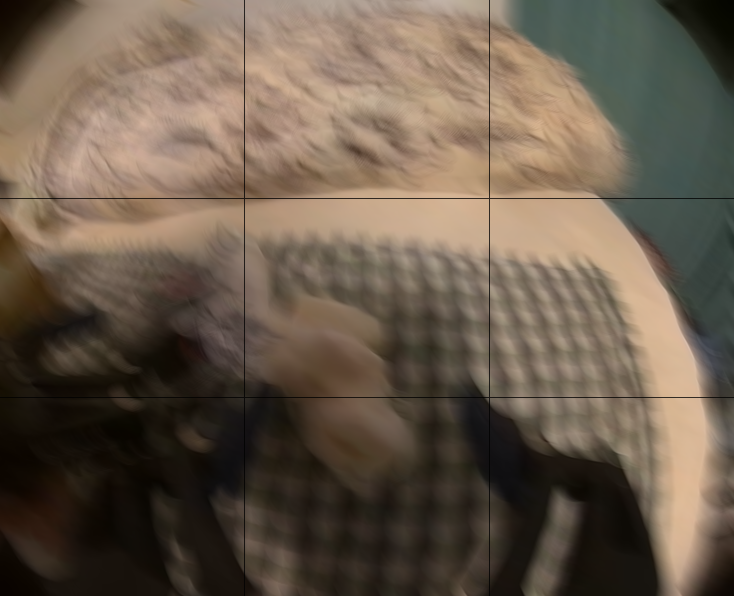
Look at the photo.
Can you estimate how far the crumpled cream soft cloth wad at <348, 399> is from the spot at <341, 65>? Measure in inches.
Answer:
About 13 inches
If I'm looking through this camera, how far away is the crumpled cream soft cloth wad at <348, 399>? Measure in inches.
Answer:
About 4 inches
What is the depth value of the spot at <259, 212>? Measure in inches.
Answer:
About 10 inches
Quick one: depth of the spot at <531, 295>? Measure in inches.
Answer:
About 7 inches
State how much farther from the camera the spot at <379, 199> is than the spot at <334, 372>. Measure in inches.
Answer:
About 6 inches
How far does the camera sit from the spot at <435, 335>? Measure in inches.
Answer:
About 6 inches
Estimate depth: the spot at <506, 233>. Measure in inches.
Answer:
About 9 inches
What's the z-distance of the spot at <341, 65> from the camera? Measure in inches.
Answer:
About 9 inches
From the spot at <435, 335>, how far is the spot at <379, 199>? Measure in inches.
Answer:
About 7 inches
